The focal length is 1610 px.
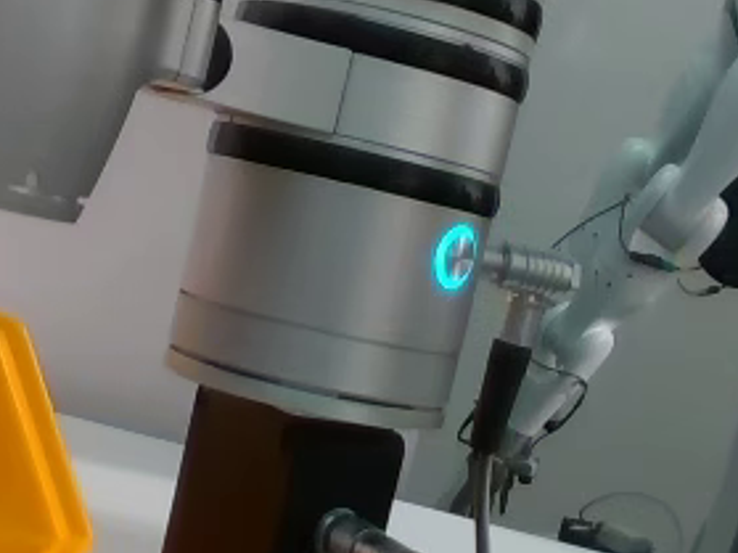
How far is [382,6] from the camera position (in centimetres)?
25.5

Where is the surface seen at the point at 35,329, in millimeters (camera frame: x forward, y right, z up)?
(829, -171, -27)

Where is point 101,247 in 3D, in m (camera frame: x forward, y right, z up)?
(0.819, -0.135, 0.015)

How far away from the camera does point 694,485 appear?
253.1 centimetres

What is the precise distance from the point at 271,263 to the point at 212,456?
0.130 feet

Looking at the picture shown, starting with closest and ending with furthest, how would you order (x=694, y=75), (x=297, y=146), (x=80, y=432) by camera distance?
1. (x=297, y=146)
2. (x=80, y=432)
3. (x=694, y=75)

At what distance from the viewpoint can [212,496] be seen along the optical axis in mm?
278

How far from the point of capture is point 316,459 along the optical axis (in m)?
0.267

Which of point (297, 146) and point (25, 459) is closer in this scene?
point (297, 146)

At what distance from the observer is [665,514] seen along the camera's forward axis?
249.4 cm

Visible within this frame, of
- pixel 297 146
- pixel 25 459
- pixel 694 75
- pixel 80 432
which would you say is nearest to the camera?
pixel 297 146

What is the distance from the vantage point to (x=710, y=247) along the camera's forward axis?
6.573 feet

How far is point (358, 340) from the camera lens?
26.0cm

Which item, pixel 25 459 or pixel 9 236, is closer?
pixel 25 459

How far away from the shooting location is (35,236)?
0.819m

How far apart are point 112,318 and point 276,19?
58.1 centimetres

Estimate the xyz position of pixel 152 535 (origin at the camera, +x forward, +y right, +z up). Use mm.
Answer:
(658, -90, -107)

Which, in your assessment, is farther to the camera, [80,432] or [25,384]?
[80,432]

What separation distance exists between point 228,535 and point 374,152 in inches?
2.79

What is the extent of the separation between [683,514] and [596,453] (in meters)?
0.167

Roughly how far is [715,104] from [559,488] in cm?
86.2

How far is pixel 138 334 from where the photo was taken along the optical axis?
0.828 meters

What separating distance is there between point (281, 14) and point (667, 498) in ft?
7.793
